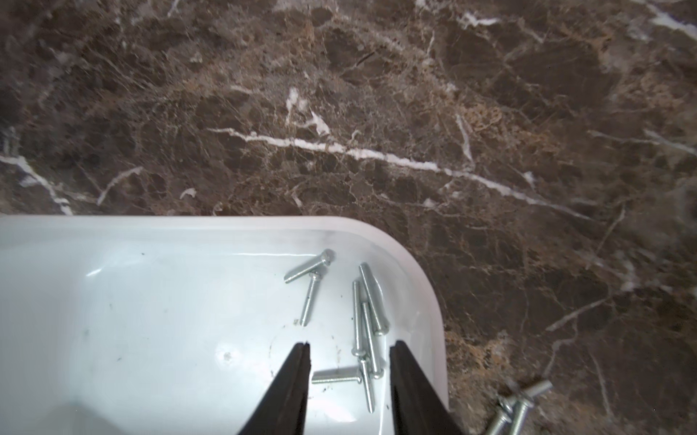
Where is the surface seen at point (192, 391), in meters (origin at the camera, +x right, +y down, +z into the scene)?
(-0.102, 0.108, 0.163)

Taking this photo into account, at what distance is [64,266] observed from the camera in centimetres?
17.8

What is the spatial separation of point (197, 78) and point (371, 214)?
0.549ft

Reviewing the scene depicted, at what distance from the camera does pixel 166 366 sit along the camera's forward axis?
0.17 metres

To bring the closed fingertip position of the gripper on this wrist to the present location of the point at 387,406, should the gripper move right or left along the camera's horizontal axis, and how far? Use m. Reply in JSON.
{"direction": "right", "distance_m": 0.026}

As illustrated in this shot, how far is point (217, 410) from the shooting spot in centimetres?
16.1

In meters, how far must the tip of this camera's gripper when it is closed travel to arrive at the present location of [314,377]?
0.08

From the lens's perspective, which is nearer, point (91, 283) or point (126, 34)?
point (91, 283)

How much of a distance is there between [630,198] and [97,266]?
37.6 centimetres

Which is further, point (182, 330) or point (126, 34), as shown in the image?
point (126, 34)

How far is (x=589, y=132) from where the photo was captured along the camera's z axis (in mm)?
173

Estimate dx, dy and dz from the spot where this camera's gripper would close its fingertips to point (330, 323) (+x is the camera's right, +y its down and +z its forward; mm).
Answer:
(-11, 15, 69)

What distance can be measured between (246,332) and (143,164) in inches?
5.56

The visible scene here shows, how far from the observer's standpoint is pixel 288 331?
16.5 cm

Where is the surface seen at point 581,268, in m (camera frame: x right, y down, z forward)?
(0.157, 0.031, 0.163)

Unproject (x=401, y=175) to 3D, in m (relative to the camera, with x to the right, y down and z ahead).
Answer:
(0.040, -0.029, 0.176)

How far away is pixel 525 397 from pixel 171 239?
250 mm

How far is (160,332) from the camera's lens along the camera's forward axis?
0.17 m

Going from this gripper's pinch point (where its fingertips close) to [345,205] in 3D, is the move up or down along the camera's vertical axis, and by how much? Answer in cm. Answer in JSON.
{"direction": "up", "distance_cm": 5.9}

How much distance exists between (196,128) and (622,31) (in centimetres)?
32.4

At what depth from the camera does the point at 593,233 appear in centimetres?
16.5

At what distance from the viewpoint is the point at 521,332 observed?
6.33 inches

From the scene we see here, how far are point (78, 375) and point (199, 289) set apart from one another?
98 mm

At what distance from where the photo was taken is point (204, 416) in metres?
0.16

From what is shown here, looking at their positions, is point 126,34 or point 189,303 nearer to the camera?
point 189,303
